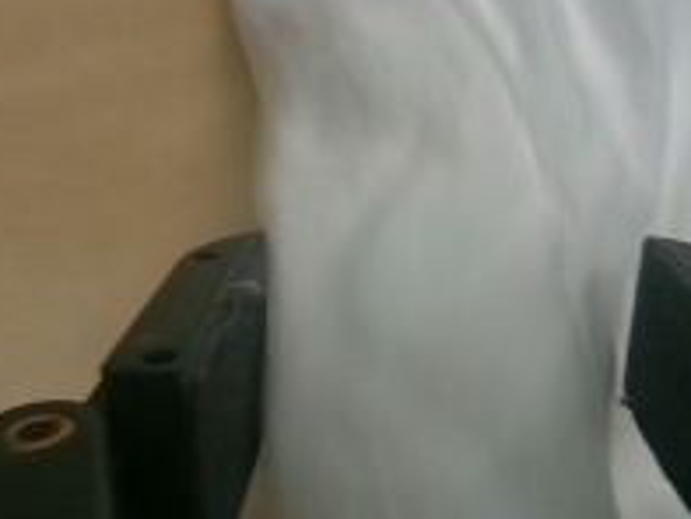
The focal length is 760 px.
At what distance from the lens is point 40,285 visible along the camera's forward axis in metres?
0.17

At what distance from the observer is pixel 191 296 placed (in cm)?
8.5

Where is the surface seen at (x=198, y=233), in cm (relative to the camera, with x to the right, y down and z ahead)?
(-3.4, -0.6, 17.8)

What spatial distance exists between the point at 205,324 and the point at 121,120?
0.13 m

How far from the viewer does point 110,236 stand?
177mm

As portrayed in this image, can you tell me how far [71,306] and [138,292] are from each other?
1.4 centimetres

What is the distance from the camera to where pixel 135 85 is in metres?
0.20

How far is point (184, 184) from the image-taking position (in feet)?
0.61

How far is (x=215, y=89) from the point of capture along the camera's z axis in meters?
0.20

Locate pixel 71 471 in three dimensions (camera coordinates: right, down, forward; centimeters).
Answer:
(-2.2, 1.7, 6.3)

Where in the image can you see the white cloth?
(447, 429)

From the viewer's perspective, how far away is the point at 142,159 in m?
0.19

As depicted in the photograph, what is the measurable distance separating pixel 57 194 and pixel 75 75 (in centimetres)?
4.1

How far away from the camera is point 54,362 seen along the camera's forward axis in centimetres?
16.0
